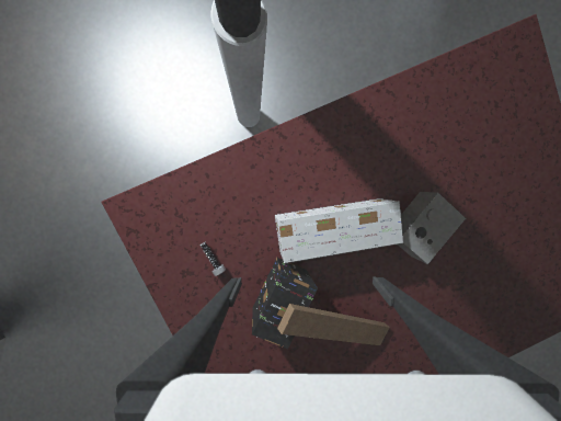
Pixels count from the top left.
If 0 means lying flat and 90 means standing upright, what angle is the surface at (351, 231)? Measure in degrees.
0°
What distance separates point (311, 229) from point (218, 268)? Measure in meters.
0.178m
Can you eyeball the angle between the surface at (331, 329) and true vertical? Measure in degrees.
65°
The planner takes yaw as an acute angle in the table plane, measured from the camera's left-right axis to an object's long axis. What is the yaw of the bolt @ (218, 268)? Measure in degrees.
61°
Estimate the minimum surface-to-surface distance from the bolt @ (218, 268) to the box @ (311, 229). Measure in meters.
0.101m
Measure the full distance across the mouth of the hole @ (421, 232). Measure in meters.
0.021m
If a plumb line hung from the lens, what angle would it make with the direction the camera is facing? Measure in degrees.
8°
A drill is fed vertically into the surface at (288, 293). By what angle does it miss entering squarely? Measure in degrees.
0°
